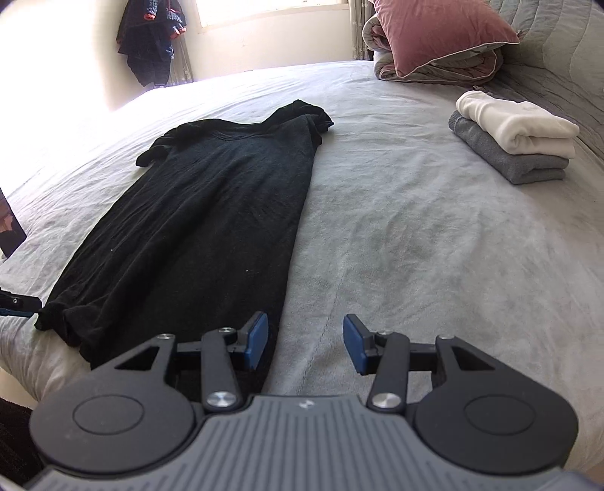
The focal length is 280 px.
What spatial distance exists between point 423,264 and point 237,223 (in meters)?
0.189

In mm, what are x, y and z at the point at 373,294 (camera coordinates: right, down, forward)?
(53, 34, 209)

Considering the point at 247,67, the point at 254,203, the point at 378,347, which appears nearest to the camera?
the point at 378,347

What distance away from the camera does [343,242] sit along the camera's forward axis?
25.5cm

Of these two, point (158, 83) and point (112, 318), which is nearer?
point (112, 318)

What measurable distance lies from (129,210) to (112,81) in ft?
7.818

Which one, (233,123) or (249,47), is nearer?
(233,123)

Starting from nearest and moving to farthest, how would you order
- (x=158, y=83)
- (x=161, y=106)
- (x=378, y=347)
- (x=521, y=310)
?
1. (x=378, y=347)
2. (x=521, y=310)
3. (x=161, y=106)
4. (x=158, y=83)

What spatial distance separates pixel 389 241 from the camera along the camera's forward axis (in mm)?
249

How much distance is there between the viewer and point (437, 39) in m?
0.549

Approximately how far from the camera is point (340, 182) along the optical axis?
1.092 ft

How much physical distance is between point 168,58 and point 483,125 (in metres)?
2.600

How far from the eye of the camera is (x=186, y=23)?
186.4 cm

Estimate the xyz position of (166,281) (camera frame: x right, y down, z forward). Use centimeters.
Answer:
(-13.0, 2.9, 24.0)

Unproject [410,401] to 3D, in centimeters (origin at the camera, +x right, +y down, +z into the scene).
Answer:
(6.1, 8.7, 13.7)

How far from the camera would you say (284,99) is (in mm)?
701

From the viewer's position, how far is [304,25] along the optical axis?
1881 mm

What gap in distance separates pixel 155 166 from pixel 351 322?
0.486 m

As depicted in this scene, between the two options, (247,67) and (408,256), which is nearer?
(408,256)

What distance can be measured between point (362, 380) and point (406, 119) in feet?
1.634

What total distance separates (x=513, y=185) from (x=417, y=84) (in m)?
0.662

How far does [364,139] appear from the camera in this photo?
431 mm

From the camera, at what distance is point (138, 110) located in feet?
3.558
